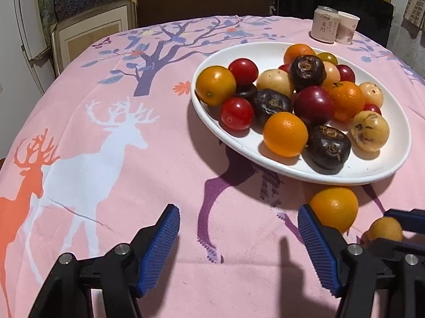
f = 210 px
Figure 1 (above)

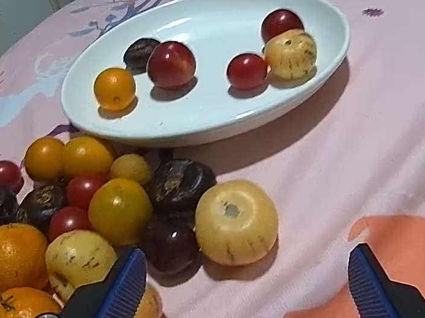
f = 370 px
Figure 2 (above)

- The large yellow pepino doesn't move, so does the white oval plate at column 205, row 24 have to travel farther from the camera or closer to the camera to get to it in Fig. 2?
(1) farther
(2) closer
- 2
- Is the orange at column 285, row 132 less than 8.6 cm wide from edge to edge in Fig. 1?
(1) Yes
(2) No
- 1
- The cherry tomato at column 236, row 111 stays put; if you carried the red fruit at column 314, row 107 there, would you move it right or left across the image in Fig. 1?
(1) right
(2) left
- 2
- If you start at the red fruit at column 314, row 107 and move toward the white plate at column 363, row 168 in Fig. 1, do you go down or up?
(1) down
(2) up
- 1
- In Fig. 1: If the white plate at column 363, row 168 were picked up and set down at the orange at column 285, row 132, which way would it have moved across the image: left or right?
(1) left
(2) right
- 1
